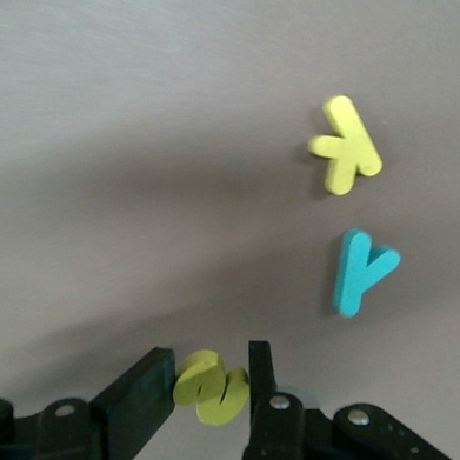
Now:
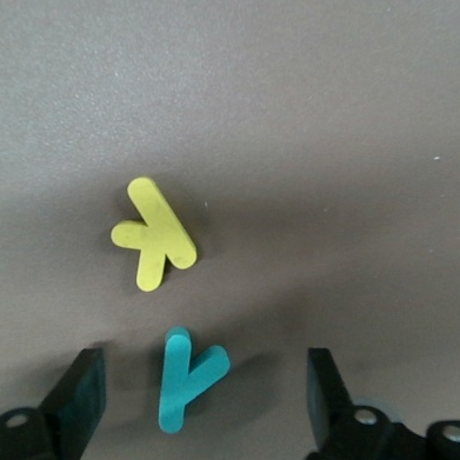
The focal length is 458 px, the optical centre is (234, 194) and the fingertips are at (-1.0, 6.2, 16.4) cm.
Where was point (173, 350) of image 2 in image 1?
[358, 244]
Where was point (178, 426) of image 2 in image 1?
[355, 310]
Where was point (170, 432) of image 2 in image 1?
[347, 315]
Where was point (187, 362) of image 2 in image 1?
[366, 256]
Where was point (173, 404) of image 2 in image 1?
[353, 290]
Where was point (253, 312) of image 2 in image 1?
[418, 217]
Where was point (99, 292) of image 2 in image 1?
[291, 196]
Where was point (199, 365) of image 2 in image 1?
[374, 260]
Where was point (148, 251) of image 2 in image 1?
[344, 160]
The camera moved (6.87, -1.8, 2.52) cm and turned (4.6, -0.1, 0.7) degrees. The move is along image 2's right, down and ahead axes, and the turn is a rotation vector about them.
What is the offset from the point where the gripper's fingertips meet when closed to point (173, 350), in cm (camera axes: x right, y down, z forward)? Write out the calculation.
In image 1: (358, 244)
Lens distortion: small
With the camera's turn undone = (358, 244) rotated by (-4.6, 0.1, -0.7) degrees = (361, 280)
Shift in x = 361 - 173 = 188 px
Pixels from centre = 361 - 234 = 127 px
Depth = (focal length * move right - pixels from centre * move ahead) / shift = (458 * 6.87 - 127 * 2.52) / 188 = (3146.46 - 320.04) / 188 = 2826.42 / 188 = 15.0 cm
Right of the camera = (x - centre x) * depth / focal length = (173 - 234) * 15.0 / 458 = -2.0 cm
Down from the camera = (y - centre y) * depth / focal length = (350 - 194) * 15.0 / 458 = 5.1 cm
From the fingertips = (right, down, depth) - fingertips = (-2.0, 5.1, 15.0) - (-1.0, 6.2, 16.4) = (-1.0, -1.1, -1.4) cm
Is that point where the fingertips would close? maybe
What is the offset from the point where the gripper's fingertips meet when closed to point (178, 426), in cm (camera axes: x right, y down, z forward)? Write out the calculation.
In image 1: (355, 310)
Lens distortion: small
With the camera's turn undone = (355, 310) rotated by (-4.6, 0.1, -0.7) degrees = (360, 349)
Shift in x = 360 - 178 = 182 px
Pixels from centre = 360 - 234 = 126 px
Depth = (focal length * move right - pixels from centre * move ahead) / shift = (458 * 6.87 - 126 * 2.52) / 182 = (3146.46 - 317.52) / 182 = 2828.94 / 182 = 15.5 cm
Right of the camera = (x - centre x) * depth / focal length = (178 - 234) * 15.5 / 458 = -1.9 cm
Down from the camera = (y - centre y) * depth / focal length = (426 - 194) * 15.5 / 458 = 7.9 cm
From the fingertips = (right, down, depth) - fingertips = (-1.9, 7.9, 15.5) - (-1.0, 6.2, 16.4) = (-0.9, 1.7, -0.9) cm
Is that point where the fingertips would close? maybe
